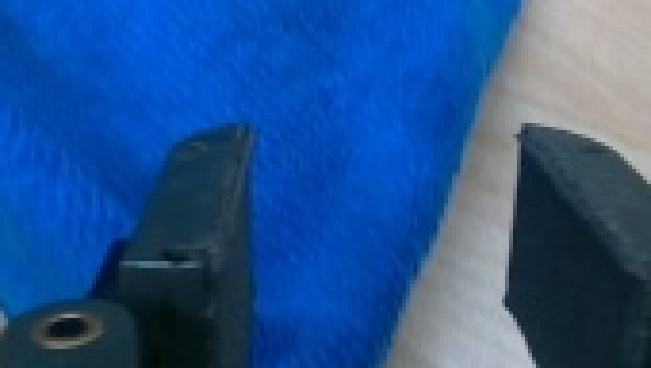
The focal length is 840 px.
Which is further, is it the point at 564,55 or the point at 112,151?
the point at 564,55

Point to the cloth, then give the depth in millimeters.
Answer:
[120,44], 167 millimeters

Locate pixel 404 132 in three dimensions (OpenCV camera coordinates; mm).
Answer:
(14, -10, 153)

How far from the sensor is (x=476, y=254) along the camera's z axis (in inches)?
6.47

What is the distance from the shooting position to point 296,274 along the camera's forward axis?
13.6cm

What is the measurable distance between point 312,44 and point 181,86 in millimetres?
27

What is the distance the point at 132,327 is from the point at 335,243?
0.236ft

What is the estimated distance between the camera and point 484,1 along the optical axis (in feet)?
0.57

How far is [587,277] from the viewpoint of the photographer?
3.24 inches

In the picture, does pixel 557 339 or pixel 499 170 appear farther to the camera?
pixel 499 170

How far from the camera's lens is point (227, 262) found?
0.08 metres

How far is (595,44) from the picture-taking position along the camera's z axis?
18.7 centimetres

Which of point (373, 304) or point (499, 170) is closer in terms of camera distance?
point (373, 304)

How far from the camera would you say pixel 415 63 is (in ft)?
0.52

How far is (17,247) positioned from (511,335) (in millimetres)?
89

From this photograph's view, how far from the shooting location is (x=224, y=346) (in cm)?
7.7

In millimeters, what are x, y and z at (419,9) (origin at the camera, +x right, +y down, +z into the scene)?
(18, -34, 163)

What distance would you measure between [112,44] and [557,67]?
0.316 feet
